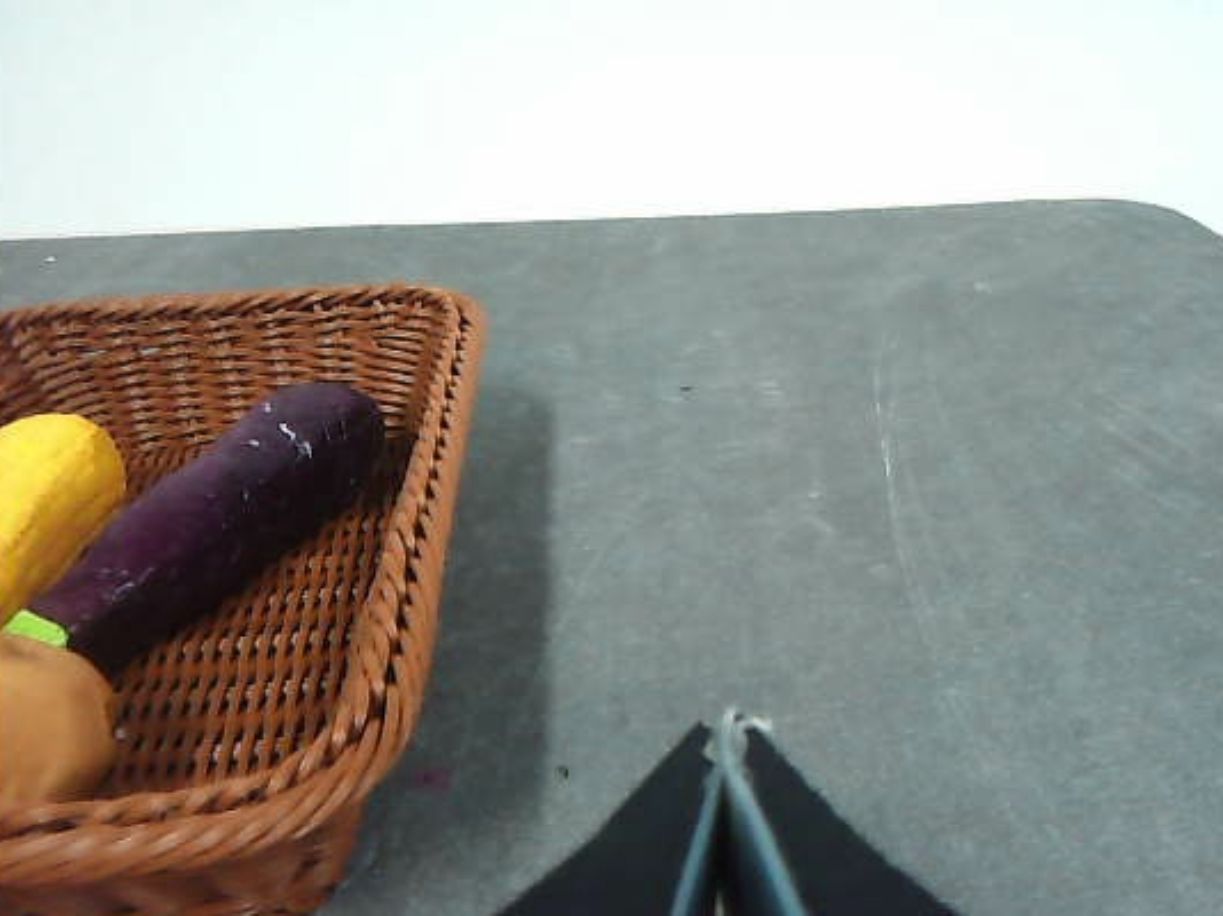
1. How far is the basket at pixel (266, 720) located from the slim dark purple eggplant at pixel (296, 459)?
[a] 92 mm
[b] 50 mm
a
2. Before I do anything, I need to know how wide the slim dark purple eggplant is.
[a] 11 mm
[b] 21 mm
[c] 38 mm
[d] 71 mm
c
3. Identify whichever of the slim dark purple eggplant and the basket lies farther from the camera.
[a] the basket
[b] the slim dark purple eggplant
b
